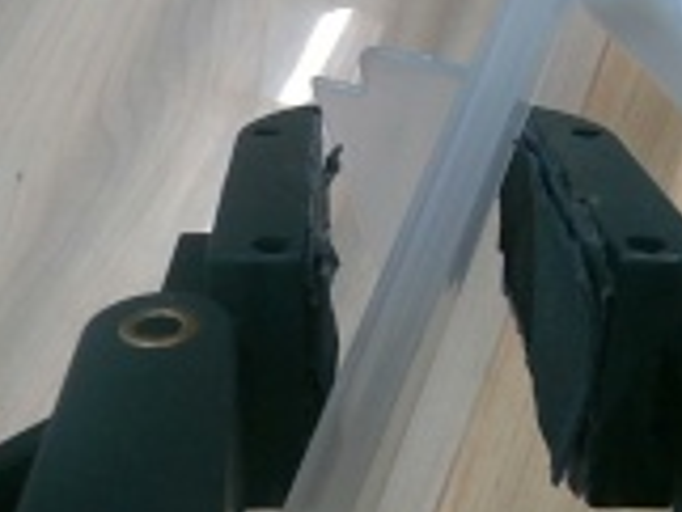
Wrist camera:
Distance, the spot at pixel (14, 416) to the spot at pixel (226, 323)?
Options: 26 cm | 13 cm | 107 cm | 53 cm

13 cm

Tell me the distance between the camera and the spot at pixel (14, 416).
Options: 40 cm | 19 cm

19 cm

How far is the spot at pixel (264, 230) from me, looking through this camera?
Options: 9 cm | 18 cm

9 cm

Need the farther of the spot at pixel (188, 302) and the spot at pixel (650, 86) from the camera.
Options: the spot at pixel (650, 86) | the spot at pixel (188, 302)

the spot at pixel (650, 86)

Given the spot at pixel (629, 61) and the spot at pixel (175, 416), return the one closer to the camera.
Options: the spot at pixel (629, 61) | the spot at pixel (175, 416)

the spot at pixel (175, 416)

